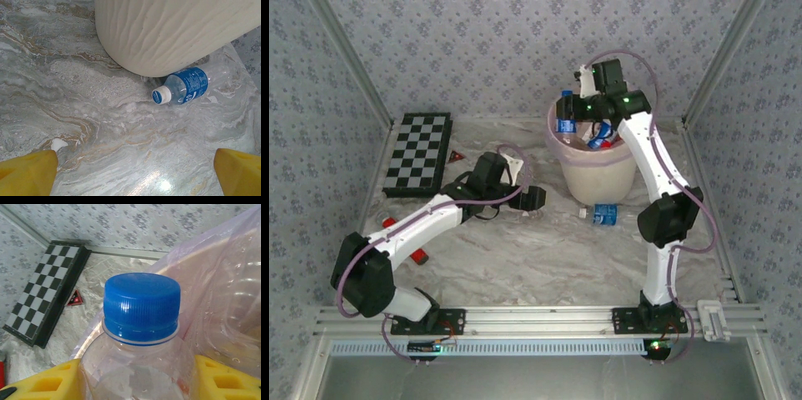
ok so the spot at pixel <161, 356> and the spot at pixel <53, 325>, which one is further away from the camera in this shot
Answer: Seen from the camera, of the spot at pixel <161, 356> and the spot at pixel <53, 325> the further one is the spot at pixel <53, 325>.
ok so the spot at pixel <119, 251> and the spot at pixel <108, 388>, which one is further away from the camera in this shot
Answer: Seen from the camera, of the spot at pixel <119, 251> and the spot at pixel <108, 388> the further one is the spot at pixel <119, 251>.
ok so the spot at pixel <4, 212> and the blue-capped bottle at <140, 314>, which one is further away from the camera in this shot
Answer: Seen from the camera, of the spot at pixel <4, 212> and the blue-capped bottle at <140, 314> the further one is the spot at pixel <4, 212>.
ok so the spot at pixel <169, 366> and the spot at pixel <62, 265>, which one is further away from the camera in this shot
Answer: Seen from the camera, of the spot at pixel <169, 366> and the spot at pixel <62, 265> the further one is the spot at pixel <62, 265>.
Distance from the blue-capped bottle at <140, 314> to the spot at pixel <108, 388>? (in m) No need to be exact.
Answer: The spot at pixel <108, 388> and the blue-capped bottle at <140, 314> sit about 0.03 m from each other.
